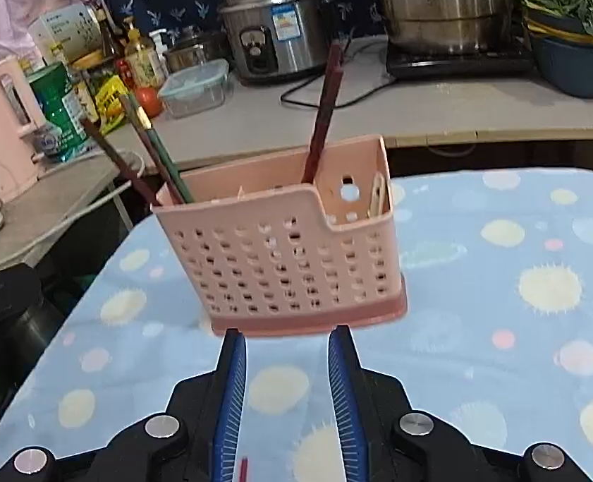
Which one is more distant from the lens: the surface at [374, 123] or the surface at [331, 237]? the surface at [374, 123]
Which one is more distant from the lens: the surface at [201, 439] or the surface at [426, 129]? the surface at [426, 129]
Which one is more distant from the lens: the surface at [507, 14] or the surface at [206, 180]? the surface at [507, 14]
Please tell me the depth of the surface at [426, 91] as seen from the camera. approximately 70.6 cm
